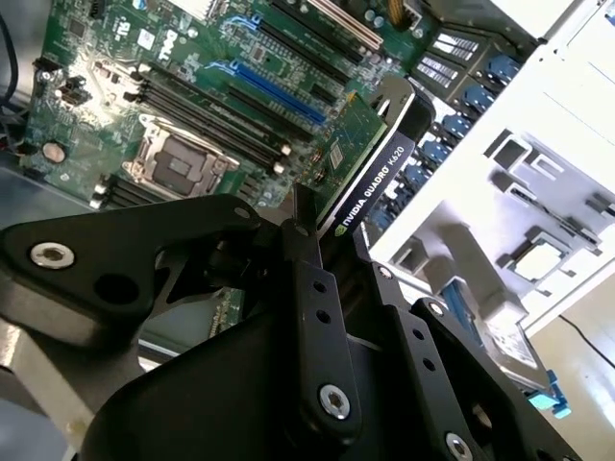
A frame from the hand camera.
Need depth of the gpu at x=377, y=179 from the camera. roughly 124 mm
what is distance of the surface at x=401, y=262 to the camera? roughly 434 mm
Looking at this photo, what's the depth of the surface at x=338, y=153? roughly 143 mm
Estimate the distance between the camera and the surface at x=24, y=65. roughly 343 mm
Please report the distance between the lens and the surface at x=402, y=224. roughly 250 mm
